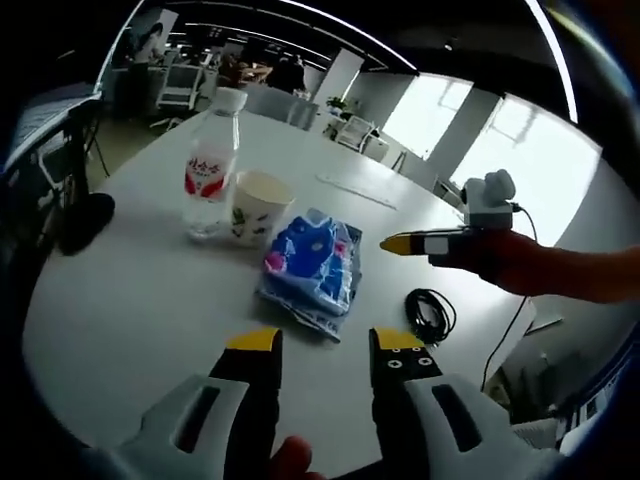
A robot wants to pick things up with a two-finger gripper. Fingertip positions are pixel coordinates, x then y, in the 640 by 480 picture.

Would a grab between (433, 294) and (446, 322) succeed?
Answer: No

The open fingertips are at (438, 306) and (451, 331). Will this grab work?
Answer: No

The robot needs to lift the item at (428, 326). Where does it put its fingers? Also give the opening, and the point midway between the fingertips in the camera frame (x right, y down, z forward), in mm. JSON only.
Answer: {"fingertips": [[435, 322], [449, 341]], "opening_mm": 46, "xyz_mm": [197, 159, 293]}

